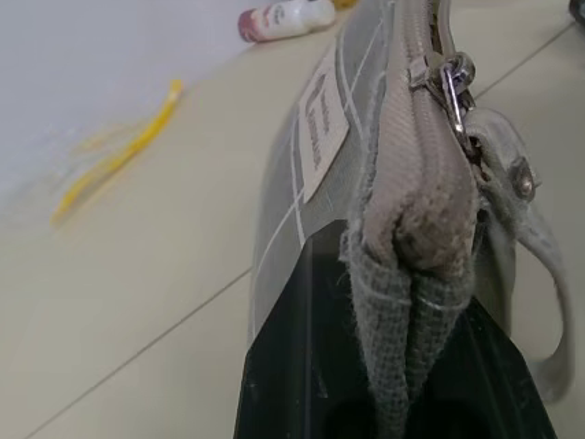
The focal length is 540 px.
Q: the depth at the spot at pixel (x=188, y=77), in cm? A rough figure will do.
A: 62 centimeters
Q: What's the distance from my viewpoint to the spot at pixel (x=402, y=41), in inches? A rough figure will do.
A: 4 inches
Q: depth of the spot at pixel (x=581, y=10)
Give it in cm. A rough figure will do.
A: 29 centimeters
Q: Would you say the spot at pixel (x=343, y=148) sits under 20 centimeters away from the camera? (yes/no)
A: Yes
